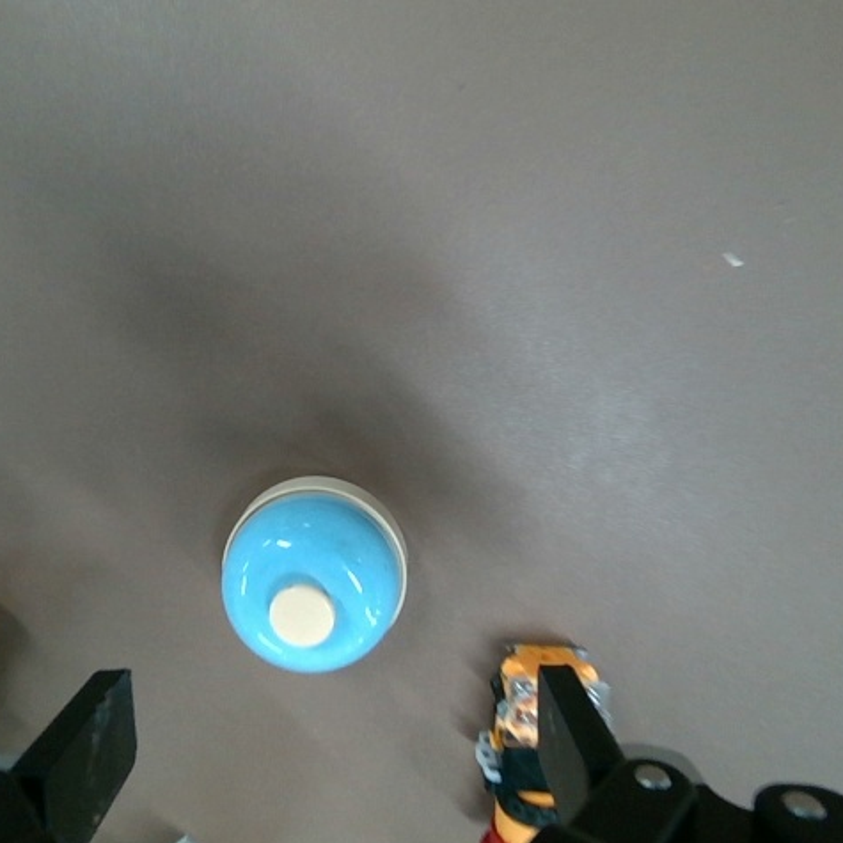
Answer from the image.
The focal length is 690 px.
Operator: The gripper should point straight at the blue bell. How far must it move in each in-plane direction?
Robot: left 0.8 cm, up 1.2 cm
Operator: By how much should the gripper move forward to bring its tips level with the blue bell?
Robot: approx. 4.4 cm
